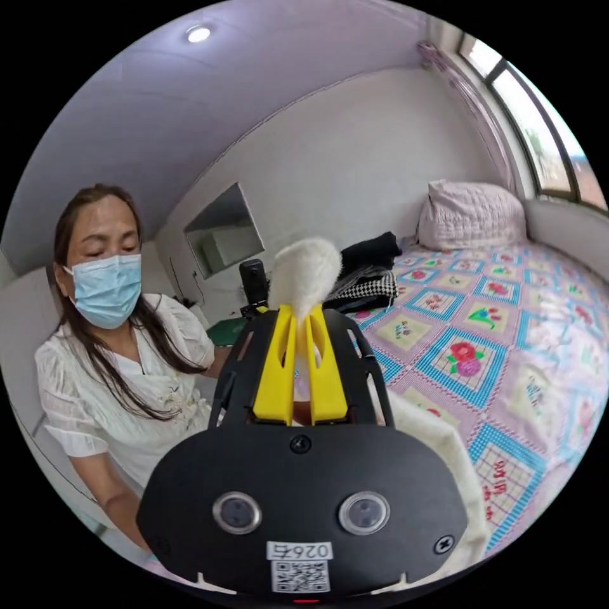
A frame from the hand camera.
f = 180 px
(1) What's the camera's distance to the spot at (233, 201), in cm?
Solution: 217.7 cm.
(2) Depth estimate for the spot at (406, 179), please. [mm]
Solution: 1284 mm.
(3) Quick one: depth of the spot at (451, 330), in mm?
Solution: 487 mm.
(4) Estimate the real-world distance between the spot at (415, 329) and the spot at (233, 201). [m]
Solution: 2.689 m.
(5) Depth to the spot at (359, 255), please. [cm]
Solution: 67.1 cm.
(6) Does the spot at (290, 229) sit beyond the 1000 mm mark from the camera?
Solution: Yes.
